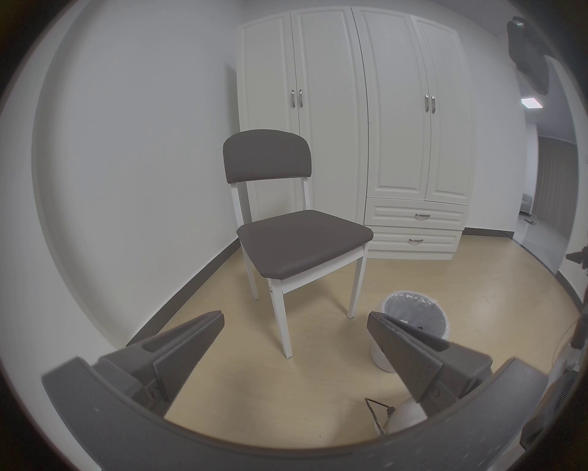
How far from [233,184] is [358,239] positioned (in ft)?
1.619

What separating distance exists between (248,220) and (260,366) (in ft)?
3.639

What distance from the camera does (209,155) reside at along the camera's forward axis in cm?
92.7

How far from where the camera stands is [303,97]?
0.738m

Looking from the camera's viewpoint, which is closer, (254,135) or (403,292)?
(403,292)

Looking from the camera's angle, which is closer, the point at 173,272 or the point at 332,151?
the point at 173,272

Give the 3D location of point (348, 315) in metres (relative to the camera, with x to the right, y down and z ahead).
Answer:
(0.254, 0.368, 0.671)

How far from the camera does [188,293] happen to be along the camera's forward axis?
0.809m

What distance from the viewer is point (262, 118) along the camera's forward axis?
32.95 inches

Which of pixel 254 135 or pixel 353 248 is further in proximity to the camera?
pixel 254 135

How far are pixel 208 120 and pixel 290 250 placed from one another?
1.096 meters

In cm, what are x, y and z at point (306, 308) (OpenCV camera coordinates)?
(6.4, 35.8, 74.7)

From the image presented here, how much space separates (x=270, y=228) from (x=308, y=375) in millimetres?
550

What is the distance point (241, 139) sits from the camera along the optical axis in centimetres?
52.3

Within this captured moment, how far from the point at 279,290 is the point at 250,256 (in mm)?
113

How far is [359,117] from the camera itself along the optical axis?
0.726 metres

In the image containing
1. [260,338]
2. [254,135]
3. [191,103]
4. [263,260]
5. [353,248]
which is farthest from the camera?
[191,103]

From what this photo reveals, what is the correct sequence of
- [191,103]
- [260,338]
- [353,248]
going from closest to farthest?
[353,248] → [260,338] → [191,103]

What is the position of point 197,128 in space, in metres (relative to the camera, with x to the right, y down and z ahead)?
(-0.601, -0.678, 0.785)

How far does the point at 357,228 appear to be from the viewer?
1.686 feet

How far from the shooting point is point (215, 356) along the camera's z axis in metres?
0.514

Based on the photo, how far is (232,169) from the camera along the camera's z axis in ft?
1.754

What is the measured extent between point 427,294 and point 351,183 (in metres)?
0.799
